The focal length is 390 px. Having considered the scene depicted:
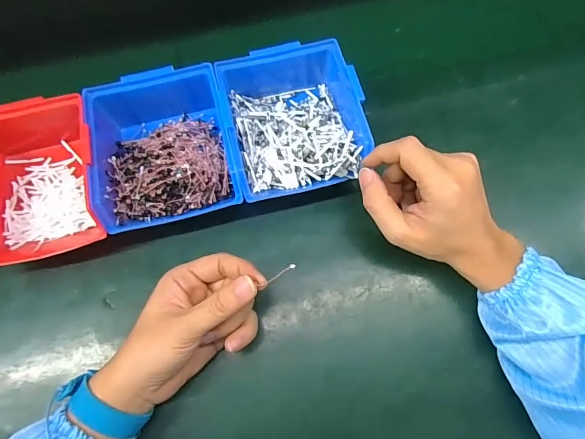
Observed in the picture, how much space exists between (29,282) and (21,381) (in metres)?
0.09

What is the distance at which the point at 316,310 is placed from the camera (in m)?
0.36

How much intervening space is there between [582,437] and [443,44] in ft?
1.32

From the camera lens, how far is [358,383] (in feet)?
1.12

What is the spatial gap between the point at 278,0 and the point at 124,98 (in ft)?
2.94

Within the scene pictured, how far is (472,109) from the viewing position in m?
0.42

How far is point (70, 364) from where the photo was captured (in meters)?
0.35

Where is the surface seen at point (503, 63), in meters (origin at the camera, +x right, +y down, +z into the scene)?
(0.240, -0.177, 0.437)

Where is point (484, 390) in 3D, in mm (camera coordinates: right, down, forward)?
(164, 145, 336)

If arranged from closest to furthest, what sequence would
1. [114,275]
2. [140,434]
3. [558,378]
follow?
[558,378], [140,434], [114,275]

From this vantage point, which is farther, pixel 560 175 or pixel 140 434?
pixel 560 175

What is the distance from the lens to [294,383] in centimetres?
34.6

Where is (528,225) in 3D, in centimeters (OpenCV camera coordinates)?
(23.6, 0.6, 38.9)

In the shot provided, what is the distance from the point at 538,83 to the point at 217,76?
347 millimetres

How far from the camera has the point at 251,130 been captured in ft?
1.24

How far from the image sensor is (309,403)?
342 millimetres

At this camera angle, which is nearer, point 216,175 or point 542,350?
point 542,350

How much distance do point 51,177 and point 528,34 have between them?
0.55m

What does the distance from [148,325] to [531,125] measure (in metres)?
0.42

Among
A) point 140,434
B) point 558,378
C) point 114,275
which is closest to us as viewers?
point 558,378

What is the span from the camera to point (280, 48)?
371 millimetres

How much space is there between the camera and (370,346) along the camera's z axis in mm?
350

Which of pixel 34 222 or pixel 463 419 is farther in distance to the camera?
pixel 34 222
